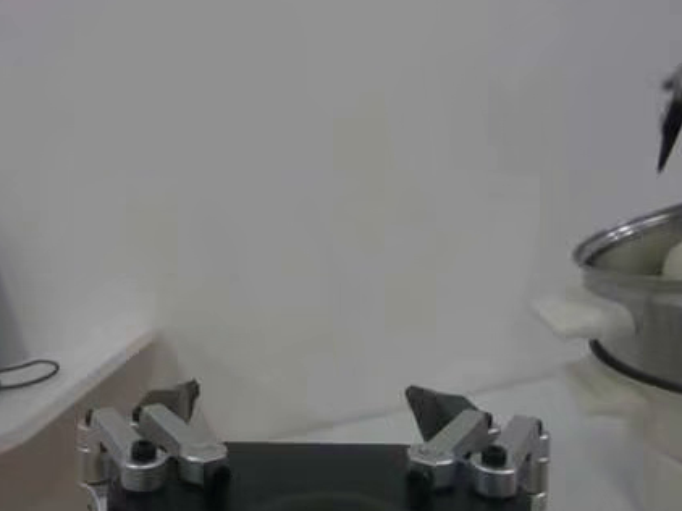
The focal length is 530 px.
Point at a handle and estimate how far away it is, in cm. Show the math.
Pixel: (580, 314)
Endpoints: (535, 313), (629, 313)
Apparent size = 629 - 535 = 94 px
Physical size ≈ 6.5 cm
Depth = focal length * physical size / apparent size = 530 * 6.5 / 94 = 36.6 cm
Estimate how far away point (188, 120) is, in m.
0.733
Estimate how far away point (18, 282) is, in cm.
80.8
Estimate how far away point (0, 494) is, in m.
0.870
